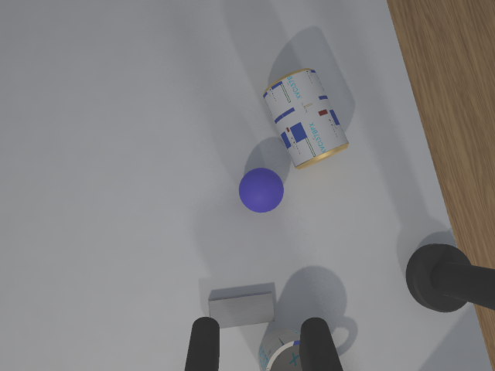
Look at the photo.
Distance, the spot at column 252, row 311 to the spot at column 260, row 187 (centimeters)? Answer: 15.7
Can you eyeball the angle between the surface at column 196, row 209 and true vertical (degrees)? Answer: 90
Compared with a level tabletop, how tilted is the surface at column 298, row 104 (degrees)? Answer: 20
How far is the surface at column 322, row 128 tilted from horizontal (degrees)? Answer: 2
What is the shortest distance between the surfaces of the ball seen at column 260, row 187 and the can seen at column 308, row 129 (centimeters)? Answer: 2.4
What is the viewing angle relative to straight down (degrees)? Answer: 10
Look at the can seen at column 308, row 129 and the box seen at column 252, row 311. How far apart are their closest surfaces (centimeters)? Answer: 15.9
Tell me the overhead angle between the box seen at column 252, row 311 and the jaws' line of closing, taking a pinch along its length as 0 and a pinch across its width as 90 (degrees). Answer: 6
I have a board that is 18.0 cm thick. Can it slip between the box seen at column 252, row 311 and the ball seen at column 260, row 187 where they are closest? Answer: no
